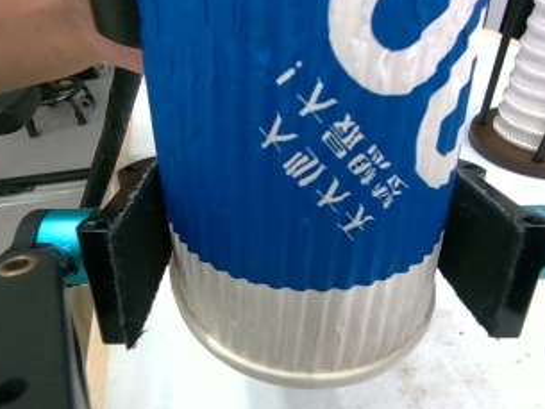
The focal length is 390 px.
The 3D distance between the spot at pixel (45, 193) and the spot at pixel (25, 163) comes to 27.4 cm.
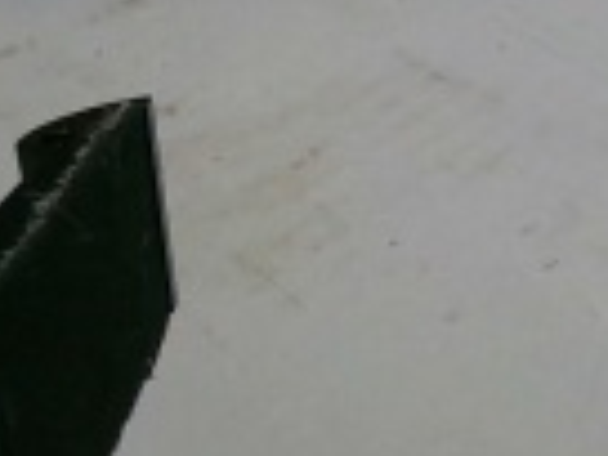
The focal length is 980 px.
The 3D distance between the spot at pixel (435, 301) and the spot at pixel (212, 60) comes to 14.0 cm.
